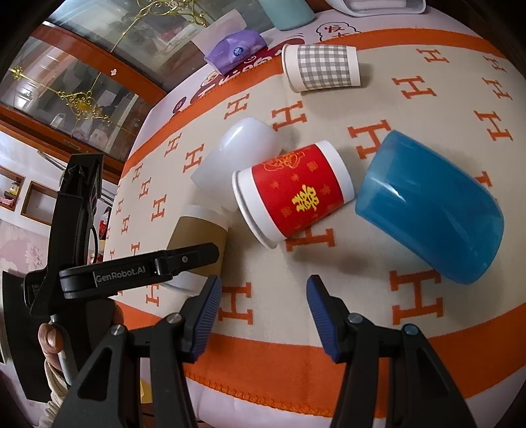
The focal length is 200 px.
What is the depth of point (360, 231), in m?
0.152
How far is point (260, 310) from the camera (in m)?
0.179
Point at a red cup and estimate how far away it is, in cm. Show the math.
Position in the image: (292, 194)
Endpoints: (242, 216), (344, 165)
Span in the image = sqrt((344 - 242)^2 + (216 - 165)^2) = 114 px
Actual span: about 7.7 cm
Distance from the camera = focal length * actual span / span in the image = 200 * 7.7 / 114 = 13.5 cm
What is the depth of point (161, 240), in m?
0.294
